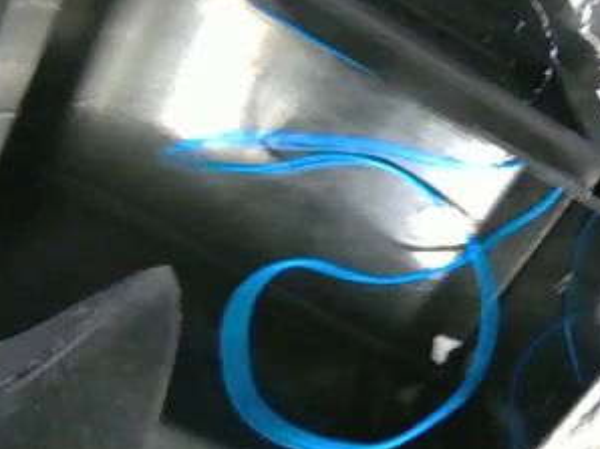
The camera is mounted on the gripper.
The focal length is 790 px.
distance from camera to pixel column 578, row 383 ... 179 mm.
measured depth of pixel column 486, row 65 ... 214 mm.
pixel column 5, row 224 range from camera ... 225 mm.
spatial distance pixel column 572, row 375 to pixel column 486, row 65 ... 87 mm.
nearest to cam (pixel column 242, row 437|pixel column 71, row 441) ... Pixel column 71, row 441.
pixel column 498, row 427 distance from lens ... 206 mm.
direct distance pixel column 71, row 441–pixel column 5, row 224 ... 135 mm.
